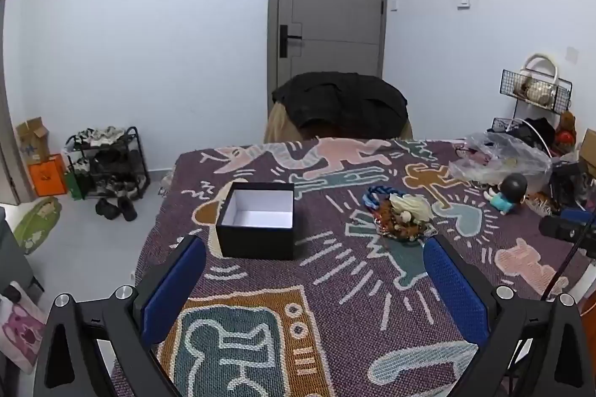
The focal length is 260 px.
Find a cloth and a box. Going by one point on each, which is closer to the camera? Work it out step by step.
Cloth: pixel (361, 105), depth ≈ 89.2 cm
Box: pixel (269, 233), depth ≈ 32.4 cm
Depths: 32.4 < 89.2
Answer: box
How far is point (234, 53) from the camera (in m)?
1.621
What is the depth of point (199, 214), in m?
0.424
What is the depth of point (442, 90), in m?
1.297
